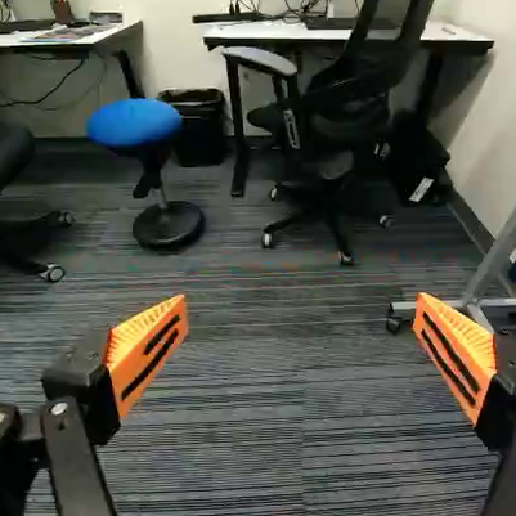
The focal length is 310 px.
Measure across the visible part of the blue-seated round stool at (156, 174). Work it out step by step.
Real size ~ 60.1 cm
Opposite edges: (122, 100), (187, 242)
Size in pixels = sqrt((187 - 122)**2 + (242 - 100)**2) = 156 px
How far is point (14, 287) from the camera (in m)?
1.219
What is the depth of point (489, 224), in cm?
136.6
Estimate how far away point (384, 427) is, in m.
0.867
